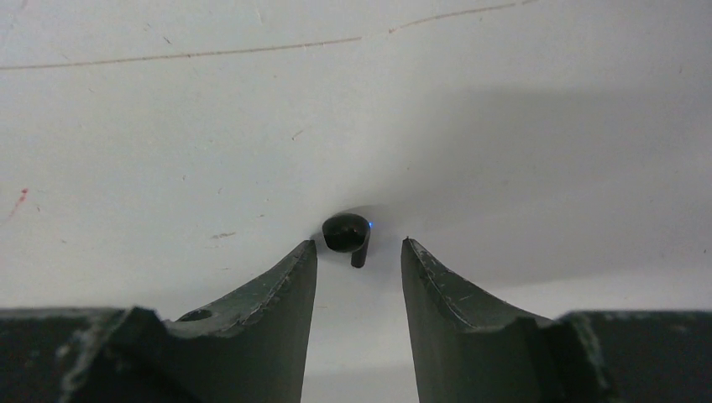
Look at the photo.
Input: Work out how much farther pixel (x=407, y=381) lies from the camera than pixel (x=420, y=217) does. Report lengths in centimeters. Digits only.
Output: 8.6
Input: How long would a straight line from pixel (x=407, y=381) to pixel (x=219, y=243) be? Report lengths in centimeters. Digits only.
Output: 16.4
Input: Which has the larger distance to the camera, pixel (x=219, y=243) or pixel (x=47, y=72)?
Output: pixel (x=219, y=243)
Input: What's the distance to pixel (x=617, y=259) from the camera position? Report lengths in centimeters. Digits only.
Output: 19.2
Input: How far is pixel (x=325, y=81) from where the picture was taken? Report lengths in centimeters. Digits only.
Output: 11.0
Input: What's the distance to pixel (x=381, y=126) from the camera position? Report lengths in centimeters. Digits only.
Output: 12.3
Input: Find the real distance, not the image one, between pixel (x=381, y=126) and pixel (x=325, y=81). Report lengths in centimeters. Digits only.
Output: 2.5
